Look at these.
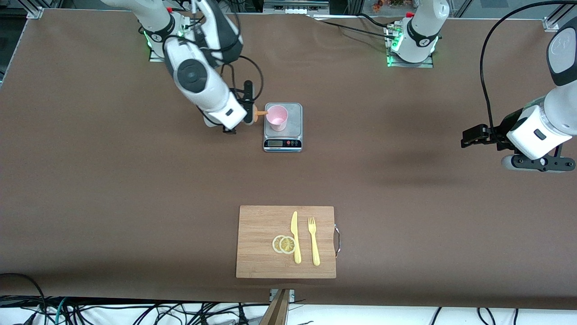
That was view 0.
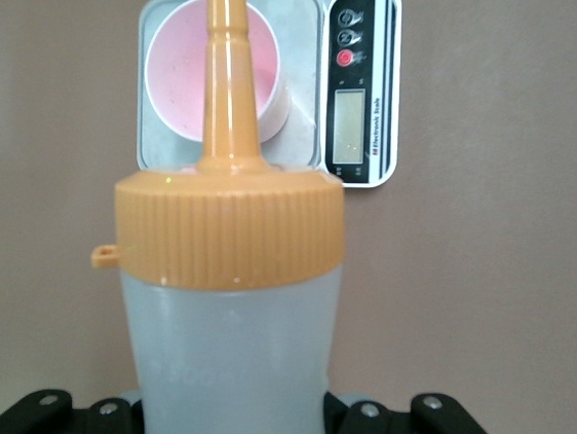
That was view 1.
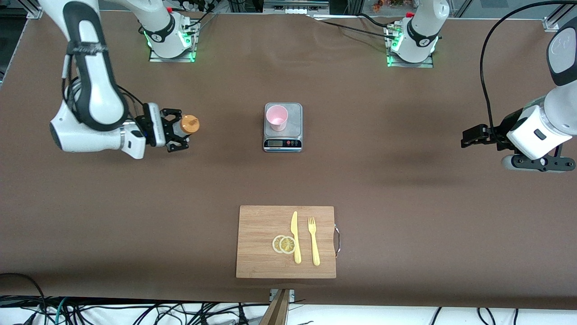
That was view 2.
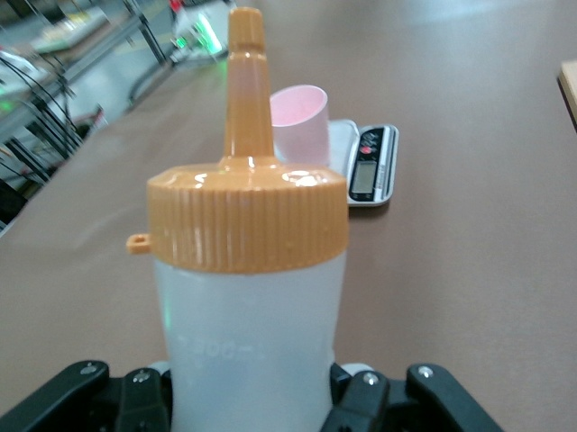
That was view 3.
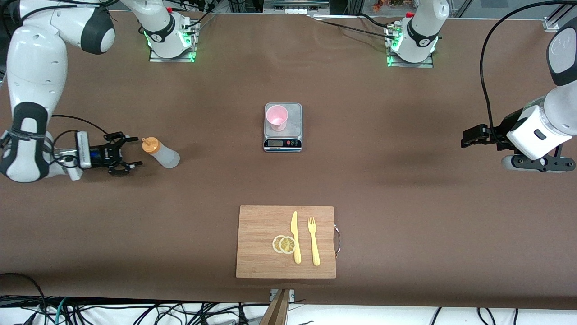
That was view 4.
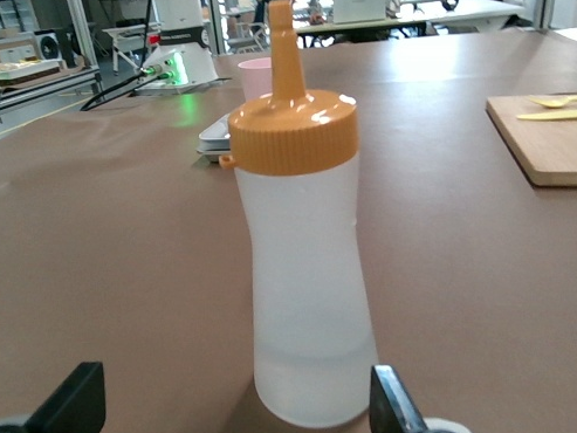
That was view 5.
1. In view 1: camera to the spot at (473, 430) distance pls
3.7 inches.
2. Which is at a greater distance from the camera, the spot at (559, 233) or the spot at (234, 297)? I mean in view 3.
The spot at (559, 233).
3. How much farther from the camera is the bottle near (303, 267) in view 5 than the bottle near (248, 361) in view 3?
4.1 inches.
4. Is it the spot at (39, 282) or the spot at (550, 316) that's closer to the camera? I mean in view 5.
The spot at (550, 316).
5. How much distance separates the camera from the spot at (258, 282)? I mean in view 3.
3.2 inches.
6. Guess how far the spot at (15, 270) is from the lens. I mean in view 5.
15.7 inches.
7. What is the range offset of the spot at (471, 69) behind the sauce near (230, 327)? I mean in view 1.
8.8 inches.
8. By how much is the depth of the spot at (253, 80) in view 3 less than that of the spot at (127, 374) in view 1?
10.6 inches.
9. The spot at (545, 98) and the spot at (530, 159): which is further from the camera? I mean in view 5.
The spot at (545, 98).
